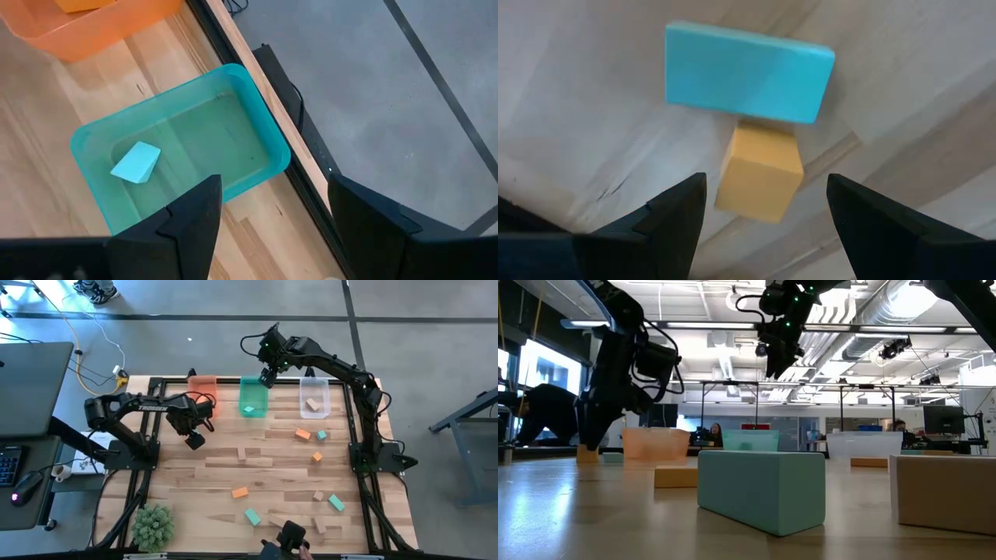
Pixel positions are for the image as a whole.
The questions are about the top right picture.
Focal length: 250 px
The gap between the jaw tips and the teal block at [747, 73] is about 2 in.
In image space, the end effector points at the orange block at [759, 173] after moving up.
